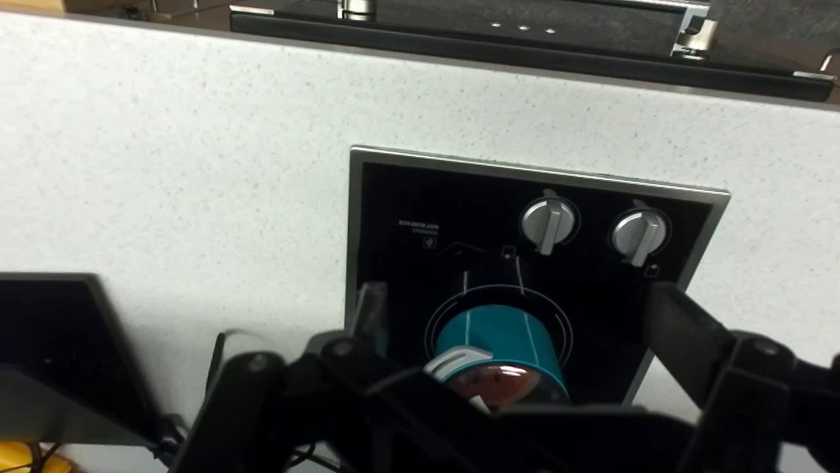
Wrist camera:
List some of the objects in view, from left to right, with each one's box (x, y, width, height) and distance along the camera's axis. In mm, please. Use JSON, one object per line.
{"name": "black electric cooktop", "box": [230, 0, 603, 101], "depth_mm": 578}
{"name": "black electric cooktop", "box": [346, 146, 383, 258], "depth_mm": 410}

